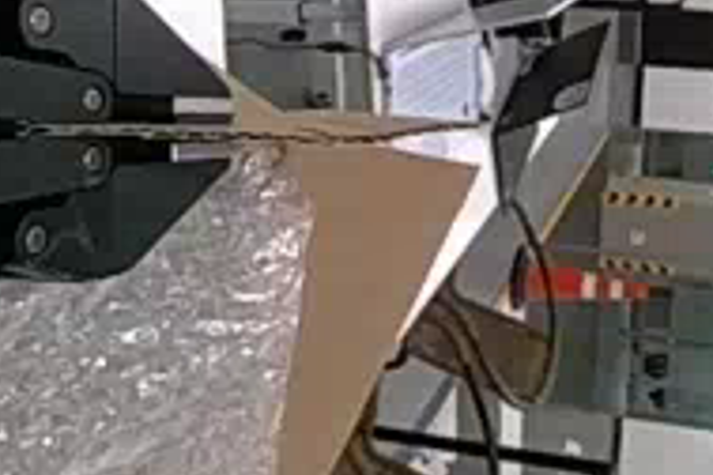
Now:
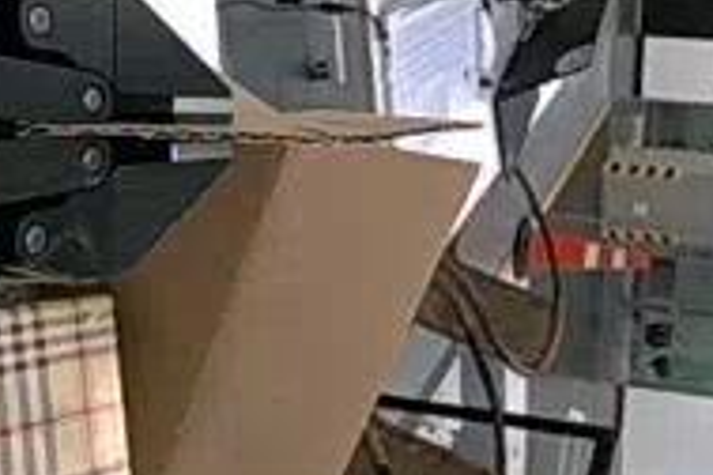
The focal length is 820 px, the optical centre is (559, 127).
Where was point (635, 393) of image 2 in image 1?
[633, 426]
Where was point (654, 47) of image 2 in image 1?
[653, 76]
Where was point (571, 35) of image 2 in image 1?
[569, 71]
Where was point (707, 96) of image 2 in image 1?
[705, 126]
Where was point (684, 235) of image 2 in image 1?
[681, 265]
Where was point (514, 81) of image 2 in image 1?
[513, 115]
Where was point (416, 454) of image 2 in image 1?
out of view
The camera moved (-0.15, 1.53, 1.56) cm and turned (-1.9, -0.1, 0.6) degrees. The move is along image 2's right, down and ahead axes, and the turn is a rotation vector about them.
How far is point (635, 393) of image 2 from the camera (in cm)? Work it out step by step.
Same point in image 1: (633, 426)
Lens distortion: small
Corrected for the turn = (633, 426) rotated by (1.9, 0.1, -0.6) degrees = (637, 395)
Parallax in x = 637 - 635 = 2 px, too small to triangulate
Estimated depth: about 1136.3 cm
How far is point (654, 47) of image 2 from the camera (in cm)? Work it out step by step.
Same point in image 1: (653, 76)
Lens distortion: small
Corrected for the turn = (653, 76) rotated by (1.9, 0.1, -0.6) degrees = (654, 48)
Parallax in y = 48 - 47 = 1 px, too small to triangulate
Estimated depth: about 1036.5 cm
